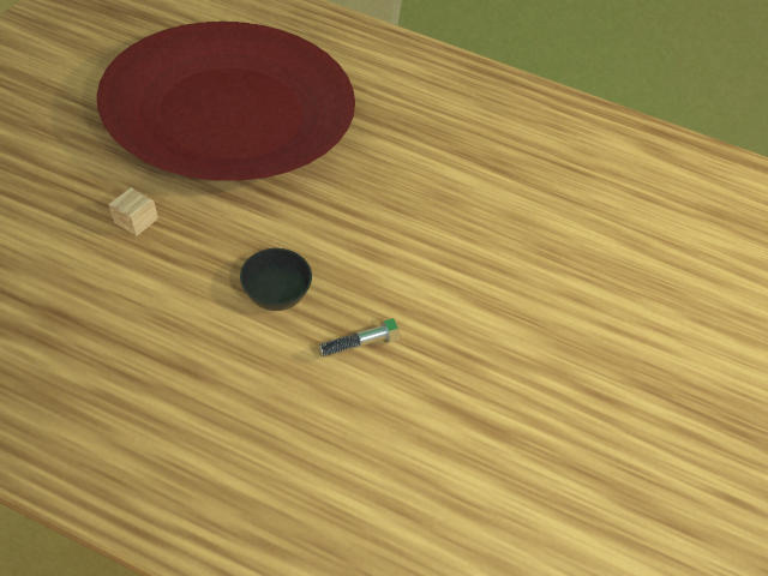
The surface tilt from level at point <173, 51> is 27°.
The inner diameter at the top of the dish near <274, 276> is 4.7 centimetres.
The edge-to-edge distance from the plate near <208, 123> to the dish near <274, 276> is 6.3 centimetres.
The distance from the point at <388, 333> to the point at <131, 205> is 21.0 centimetres.
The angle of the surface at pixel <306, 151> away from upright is 64°.
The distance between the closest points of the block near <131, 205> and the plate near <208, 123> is 2.5 centimetres.
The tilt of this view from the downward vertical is 37°.
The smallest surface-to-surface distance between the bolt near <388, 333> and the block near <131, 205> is 16.5 centimetres.
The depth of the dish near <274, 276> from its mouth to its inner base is 1.1 centimetres.
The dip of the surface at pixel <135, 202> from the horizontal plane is 1°.
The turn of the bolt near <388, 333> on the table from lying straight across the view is 23°.
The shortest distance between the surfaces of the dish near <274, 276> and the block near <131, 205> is 8.5 centimetres.
